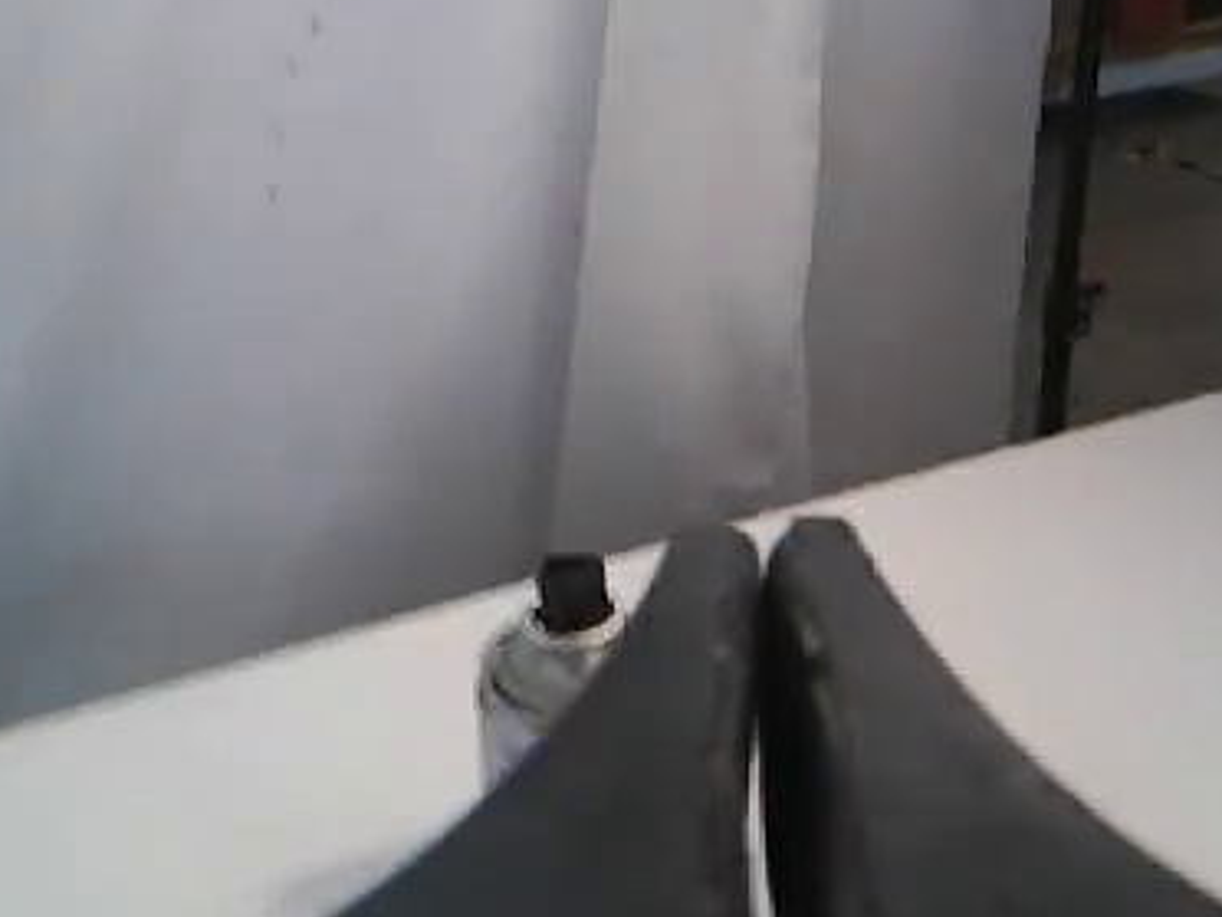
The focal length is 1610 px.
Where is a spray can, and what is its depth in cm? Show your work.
Location: (546, 675)
Endpoints: (481, 749), (604, 567)
Size in pixels = √((604 − 481)² + (749 − 567)²) = 220 px
Physical size ≈ 6.6 cm
Depth = focal length × physical size ÷ size in pixels = 1610 × 6.6 ÷ 220 = 48.3 cm
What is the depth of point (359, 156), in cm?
86.3
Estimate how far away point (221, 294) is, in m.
0.84
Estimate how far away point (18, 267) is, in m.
0.77
